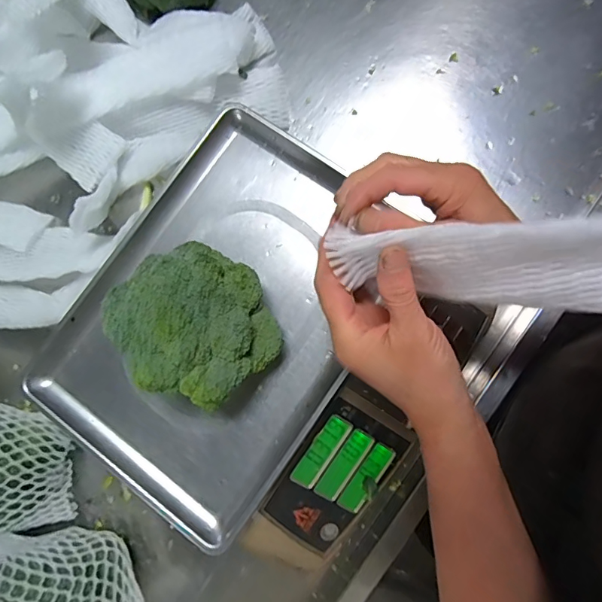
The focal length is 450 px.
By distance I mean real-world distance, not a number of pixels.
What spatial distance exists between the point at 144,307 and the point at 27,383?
0.637 ft

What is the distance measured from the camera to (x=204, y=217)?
435 millimetres

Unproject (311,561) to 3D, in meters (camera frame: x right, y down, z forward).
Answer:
(0.012, 0.252, 0.458)

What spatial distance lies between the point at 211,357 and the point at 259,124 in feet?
0.763

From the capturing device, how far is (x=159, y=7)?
55.4 cm

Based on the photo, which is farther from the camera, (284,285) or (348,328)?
(284,285)

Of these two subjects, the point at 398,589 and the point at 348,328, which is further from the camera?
the point at 398,589

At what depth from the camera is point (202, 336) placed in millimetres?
326

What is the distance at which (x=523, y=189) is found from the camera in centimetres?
49.9

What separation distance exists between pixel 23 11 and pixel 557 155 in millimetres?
596

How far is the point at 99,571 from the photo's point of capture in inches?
18.48

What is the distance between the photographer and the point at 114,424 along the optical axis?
0.430 m

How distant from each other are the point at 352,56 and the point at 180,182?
27.9 cm

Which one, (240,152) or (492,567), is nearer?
(492,567)

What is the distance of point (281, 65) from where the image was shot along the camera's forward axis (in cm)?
55.1

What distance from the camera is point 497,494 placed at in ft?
0.948

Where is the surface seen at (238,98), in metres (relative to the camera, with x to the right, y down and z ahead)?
(-0.078, -0.252, 0.545)

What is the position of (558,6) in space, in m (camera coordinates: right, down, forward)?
(0.318, -0.363, 0.516)

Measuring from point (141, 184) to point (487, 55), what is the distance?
1.481 ft

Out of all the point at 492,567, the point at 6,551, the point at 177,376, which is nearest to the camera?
the point at 492,567

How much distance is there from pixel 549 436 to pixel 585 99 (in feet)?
1.313

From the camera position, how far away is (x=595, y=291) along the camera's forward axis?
23.1cm

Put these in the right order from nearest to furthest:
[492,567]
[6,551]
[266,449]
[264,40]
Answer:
[492,567]
[266,449]
[6,551]
[264,40]
